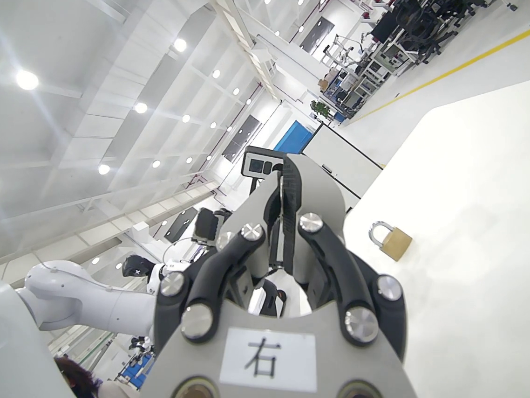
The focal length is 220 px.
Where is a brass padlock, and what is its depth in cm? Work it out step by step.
Position in the image: (396, 242)
Endpoints: (380, 249), (396, 227)
Apparent size = √((396 - 380)² + (249 - 227)²) = 27 px
Actual size ≈ 4.2 cm
Distance = focal length · actual size / apparent size = 220 · 4.2 / 27 = 34.2 cm
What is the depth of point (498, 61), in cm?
174.3
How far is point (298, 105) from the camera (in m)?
6.310
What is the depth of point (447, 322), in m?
0.205
